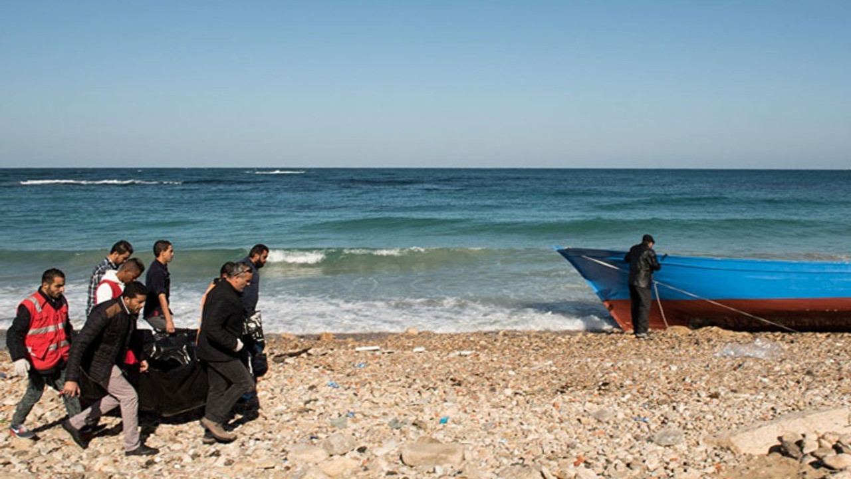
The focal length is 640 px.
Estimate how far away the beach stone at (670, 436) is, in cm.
556.6
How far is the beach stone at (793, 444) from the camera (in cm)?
526.2
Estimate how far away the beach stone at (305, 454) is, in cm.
538.7
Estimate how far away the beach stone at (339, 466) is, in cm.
518.0
